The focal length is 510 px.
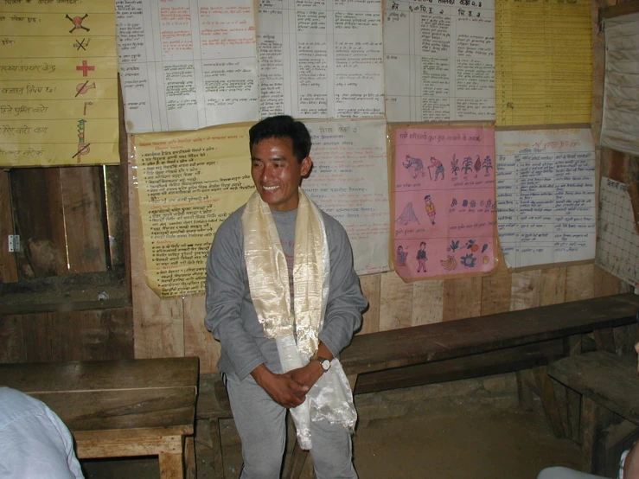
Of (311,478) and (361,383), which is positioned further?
(361,383)

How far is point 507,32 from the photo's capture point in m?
3.08

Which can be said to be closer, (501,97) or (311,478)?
(311,478)

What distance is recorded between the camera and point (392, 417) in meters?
3.47

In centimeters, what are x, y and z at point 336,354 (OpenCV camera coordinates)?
(8, 51, 229)

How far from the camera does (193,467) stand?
7.76 feet

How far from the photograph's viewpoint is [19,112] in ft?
7.93

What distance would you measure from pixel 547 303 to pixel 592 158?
1.00 meters

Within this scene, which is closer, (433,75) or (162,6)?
(162,6)

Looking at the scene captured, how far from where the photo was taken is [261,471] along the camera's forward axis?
2.22 meters

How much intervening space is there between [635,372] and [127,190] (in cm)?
281

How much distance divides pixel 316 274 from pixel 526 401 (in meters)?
2.19

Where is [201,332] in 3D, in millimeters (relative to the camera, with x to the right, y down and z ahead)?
(-651, 515, 2840)

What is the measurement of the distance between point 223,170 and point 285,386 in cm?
117

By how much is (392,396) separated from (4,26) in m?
3.00

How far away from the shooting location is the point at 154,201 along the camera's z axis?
8.61 ft

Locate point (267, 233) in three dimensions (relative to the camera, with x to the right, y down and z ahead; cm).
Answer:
(-23, -3, 229)

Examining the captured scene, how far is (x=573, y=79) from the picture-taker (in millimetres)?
3238

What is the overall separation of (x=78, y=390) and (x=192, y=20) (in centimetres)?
181

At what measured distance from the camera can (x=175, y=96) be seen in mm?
2562

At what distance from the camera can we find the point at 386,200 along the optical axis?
2.99 metres
